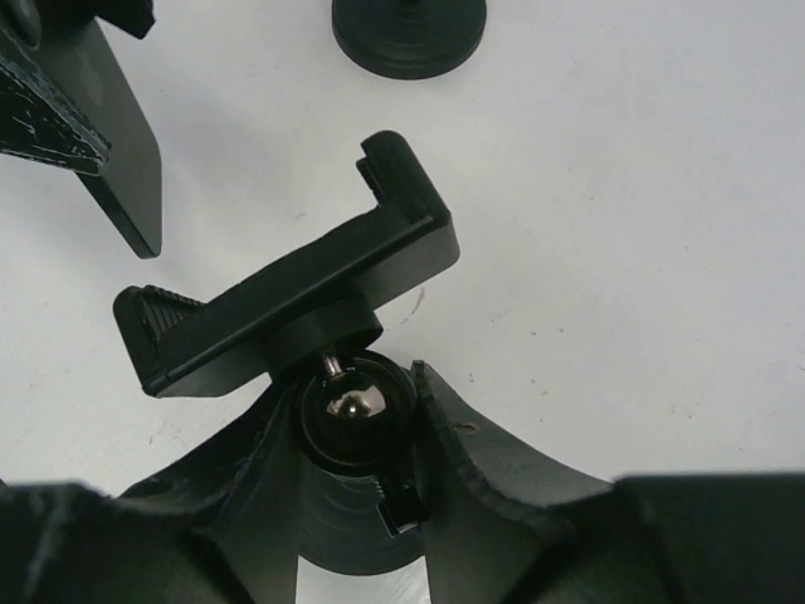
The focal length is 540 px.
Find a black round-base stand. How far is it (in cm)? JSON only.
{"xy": [408, 38], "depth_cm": 38.5}
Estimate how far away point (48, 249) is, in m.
0.347
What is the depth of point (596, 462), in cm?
30.4
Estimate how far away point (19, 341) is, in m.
0.328
